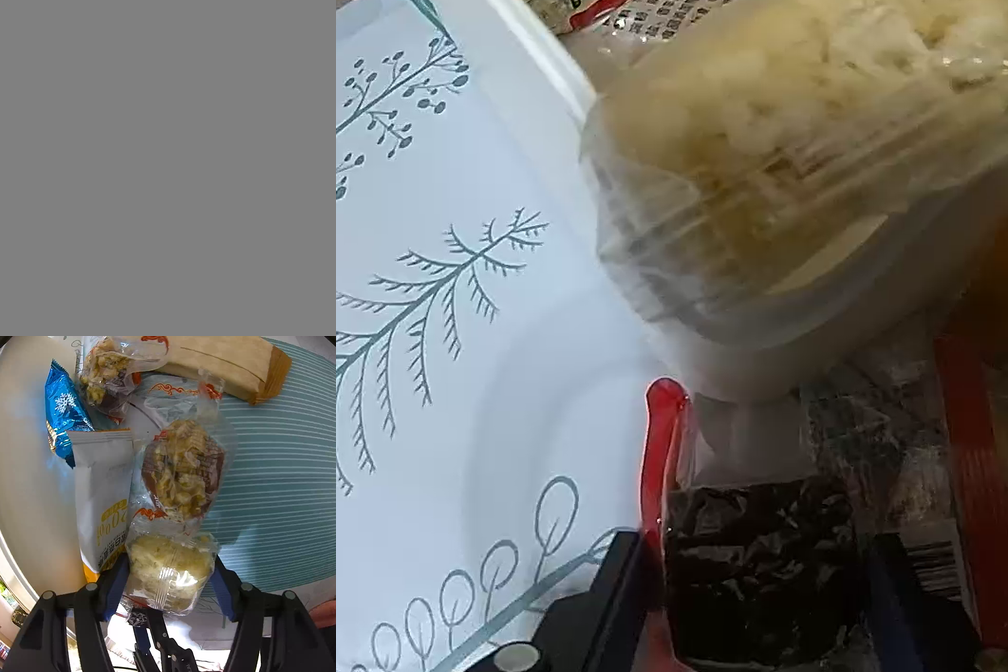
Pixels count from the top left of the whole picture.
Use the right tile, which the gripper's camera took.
Query: What's the 3D distance pixel (421, 300) to pixel (994, 258)? (Unit: centimetres)
Result: 14.7
Query: What's the 3D distance pixel (840, 469) to pixel (456, 396)? (Unit: centimetres)
Result: 9.6
Query: What's the 3D distance pixel (449, 589) to pixel (399, 349)? (Unit: centimetres)
Result: 6.5
Query: How far does the camera sit from pixel (456, 396)? (Unit: centimetres)
Result: 14.2
Query: What's the difference between how far pixel (421, 300) is and how far pixel (840, 469) is from the camera? (Unit: centimetres)
Result: 2.7
Query: I want the one farther from the camera, pixel (994, 258) or pixel (399, 349).
Result: pixel (399, 349)
Query: depth from camera for pixel (835, 579)
(Unit: centimetres)
Result: 9.7
Query: How far does the camera sit from pixel (449, 589)? (Unit: centimetres)
Result: 12.0
